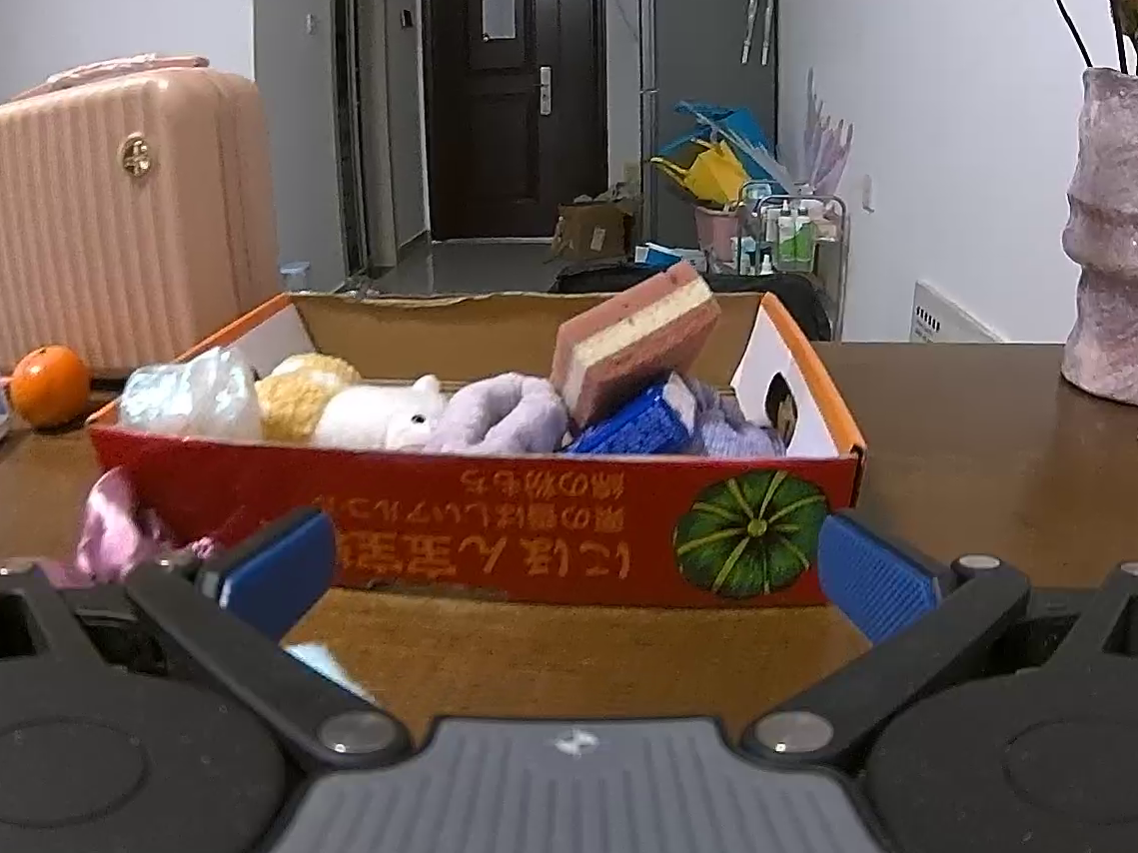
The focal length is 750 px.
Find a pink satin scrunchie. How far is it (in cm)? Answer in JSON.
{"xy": [114, 527], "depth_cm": 23.6}
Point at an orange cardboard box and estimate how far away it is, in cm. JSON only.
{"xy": [479, 517], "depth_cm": 27.0}
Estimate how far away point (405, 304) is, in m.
0.482
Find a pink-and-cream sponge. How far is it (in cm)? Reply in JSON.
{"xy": [638, 333], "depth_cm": 32.0}
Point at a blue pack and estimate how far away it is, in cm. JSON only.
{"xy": [638, 423], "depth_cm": 30.8}
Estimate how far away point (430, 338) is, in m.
0.489
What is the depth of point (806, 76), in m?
2.325
